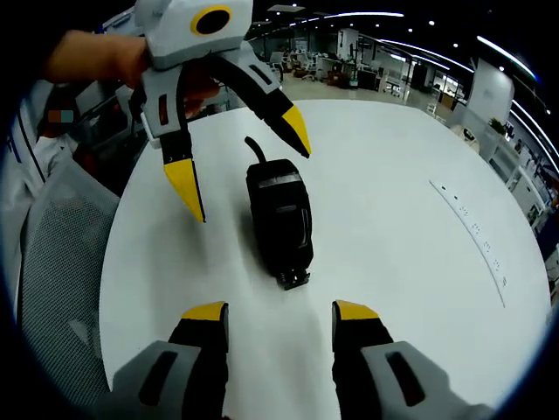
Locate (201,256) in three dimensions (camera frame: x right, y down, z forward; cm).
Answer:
(-9.0, 4.5, 18.7)

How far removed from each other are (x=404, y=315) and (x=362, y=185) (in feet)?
0.62

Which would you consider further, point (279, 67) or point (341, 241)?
point (279, 67)

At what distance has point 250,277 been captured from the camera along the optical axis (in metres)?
0.17

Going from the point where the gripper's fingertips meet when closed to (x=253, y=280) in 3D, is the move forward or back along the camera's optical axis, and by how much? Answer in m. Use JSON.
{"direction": "forward", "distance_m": 0.046}

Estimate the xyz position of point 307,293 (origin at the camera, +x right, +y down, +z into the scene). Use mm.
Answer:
(22, 73, 163)

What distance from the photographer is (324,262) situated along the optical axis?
183 millimetres

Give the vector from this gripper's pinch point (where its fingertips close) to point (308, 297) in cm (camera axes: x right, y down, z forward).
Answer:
(2.0, 1.4, 3.5)

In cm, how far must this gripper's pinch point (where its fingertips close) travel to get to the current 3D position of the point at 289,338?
4.6

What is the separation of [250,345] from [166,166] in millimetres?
159

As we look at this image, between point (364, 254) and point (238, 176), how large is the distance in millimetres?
205

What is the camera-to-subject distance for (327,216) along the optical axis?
0.22 m

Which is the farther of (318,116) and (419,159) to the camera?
(318,116)

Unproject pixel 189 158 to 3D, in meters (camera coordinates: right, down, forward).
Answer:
(-0.066, -0.041, 0.115)

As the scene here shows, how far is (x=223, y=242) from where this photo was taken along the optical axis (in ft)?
0.65

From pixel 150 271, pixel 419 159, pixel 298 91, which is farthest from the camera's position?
pixel 298 91

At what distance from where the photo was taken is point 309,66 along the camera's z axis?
363.9cm

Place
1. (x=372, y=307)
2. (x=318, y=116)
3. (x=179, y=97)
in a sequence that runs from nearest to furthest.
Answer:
1. (x=179, y=97)
2. (x=372, y=307)
3. (x=318, y=116)

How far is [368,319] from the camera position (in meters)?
0.07

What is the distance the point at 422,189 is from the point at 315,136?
0.23 m

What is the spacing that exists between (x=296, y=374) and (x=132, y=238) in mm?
265

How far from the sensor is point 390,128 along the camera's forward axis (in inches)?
16.04

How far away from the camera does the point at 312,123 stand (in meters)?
0.39

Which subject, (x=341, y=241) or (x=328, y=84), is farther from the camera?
(x=328, y=84)

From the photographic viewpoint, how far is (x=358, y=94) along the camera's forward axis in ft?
10.30

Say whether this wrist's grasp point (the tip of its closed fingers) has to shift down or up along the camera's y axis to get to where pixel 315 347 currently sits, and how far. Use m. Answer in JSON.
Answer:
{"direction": "down", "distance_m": 0.053}

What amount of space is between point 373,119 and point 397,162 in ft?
0.74
